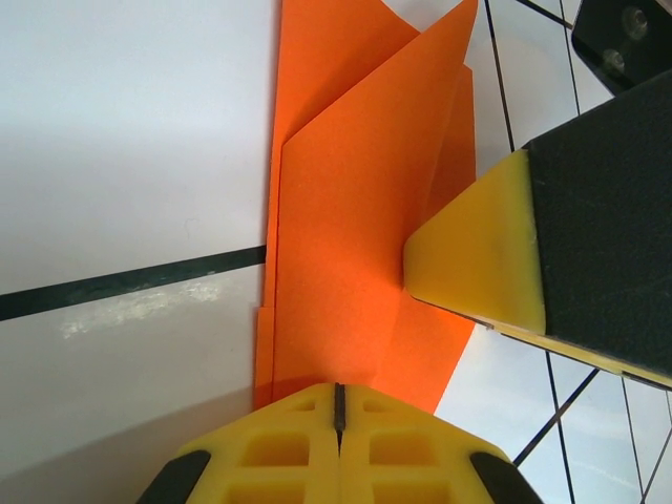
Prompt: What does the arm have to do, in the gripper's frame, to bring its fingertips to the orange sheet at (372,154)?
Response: right by 0.9 cm; up by 4.6 cm; forward by 4.6 cm

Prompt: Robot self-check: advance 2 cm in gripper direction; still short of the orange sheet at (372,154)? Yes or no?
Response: yes

